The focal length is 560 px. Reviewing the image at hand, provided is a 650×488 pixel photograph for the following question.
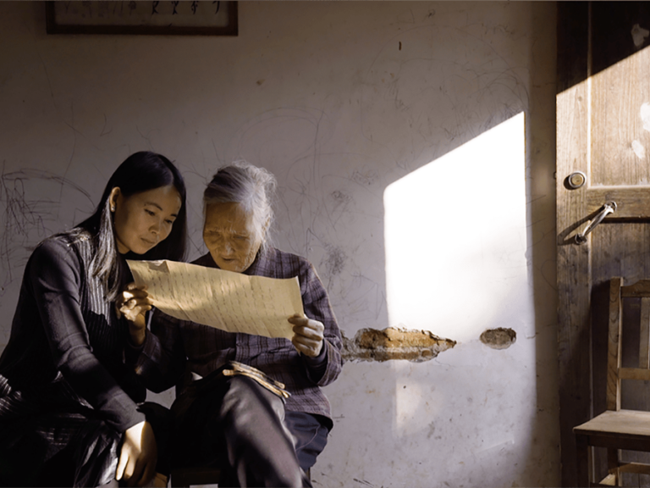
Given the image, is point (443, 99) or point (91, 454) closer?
point (91, 454)

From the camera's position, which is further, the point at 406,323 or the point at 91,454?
the point at 406,323

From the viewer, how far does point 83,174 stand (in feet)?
7.67

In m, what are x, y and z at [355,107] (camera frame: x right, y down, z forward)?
(0.13, -0.60, 2.46)

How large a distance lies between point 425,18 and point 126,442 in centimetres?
210

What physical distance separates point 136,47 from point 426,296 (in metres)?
1.68

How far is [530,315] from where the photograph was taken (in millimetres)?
2494

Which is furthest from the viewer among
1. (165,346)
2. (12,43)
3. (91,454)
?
(12,43)

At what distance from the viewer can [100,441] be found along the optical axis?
49.5 inches

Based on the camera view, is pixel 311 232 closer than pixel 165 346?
No

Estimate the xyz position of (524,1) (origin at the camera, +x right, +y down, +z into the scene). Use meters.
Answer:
(0.88, -1.07, 2.49)

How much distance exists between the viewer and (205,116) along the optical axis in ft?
7.88

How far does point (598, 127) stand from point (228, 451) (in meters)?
2.08

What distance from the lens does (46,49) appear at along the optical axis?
2.34 metres

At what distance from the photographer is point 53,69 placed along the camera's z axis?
2.34m

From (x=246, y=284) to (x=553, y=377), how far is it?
5.58 ft

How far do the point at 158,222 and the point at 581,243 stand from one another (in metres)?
1.79

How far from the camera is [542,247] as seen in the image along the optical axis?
8.18 feet

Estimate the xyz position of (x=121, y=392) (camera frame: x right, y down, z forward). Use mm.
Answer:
(-485, 353, 1300)

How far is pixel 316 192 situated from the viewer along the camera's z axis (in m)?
2.45

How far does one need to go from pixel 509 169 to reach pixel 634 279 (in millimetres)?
693

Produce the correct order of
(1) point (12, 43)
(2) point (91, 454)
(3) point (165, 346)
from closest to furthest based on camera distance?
(2) point (91, 454) < (3) point (165, 346) < (1) point (12, 43)

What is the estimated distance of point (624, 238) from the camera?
242 cm
